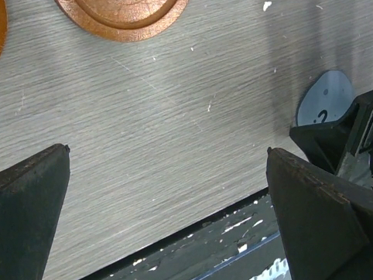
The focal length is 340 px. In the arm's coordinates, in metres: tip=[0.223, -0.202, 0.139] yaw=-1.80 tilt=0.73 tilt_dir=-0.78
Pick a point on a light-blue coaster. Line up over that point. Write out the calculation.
Light-blue coaster: pixel (327, 97)
Going straight down, the gripper lands at: (99, 95)
Gap right in the picture ≈ 0.250 m
Gap up in the picture ≈ -0.026 m
Picture right, in the arm's axes = (cos(yaw), sin(yaw)) = (cos(-1.80), sin(-1.80)) = (-0.227, -0.974)
Picture up, in the arm's axes = (-sin(yaw), cos(yaw)) = (0.974, -0.227)
Move = gap right × picture right + gap up × picture up = 0.250 × (-0.227, -0.974) + (-0.026) × (0.974, -0.227) = (-0.082, -0.238) m
Target = tip + move = (0.223, -0.202) + (-0.082, -0.238) = (0.141, -0.440) m
Distance to move = √((-0.082)² + (-0.238)²) = 0.252 m
Lined up before the move (within 0.02 m)? 0.252 ≥ 0.02, so no
